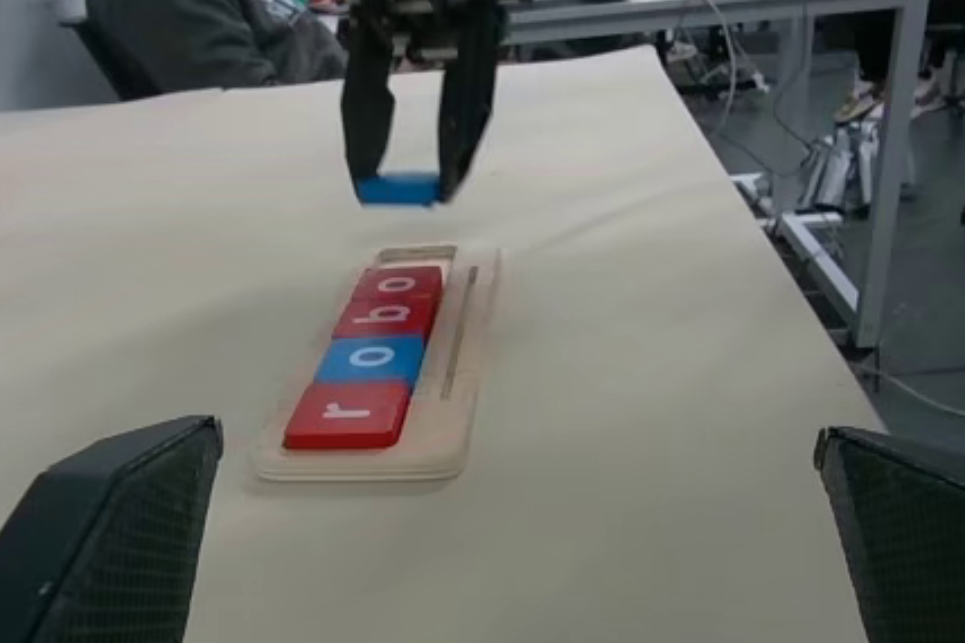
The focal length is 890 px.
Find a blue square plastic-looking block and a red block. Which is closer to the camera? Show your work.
Blue square plastic-looking block: pixel (384, 357), depth ≈ 26.4 cm
Red block: pixel (339, 416), depth ≈ 23.5 cm
Comparison: 23.5 < 26.4
Closer to the camera: red block
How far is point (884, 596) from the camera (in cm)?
8.7
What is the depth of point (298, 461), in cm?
22.7
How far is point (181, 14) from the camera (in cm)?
90.4
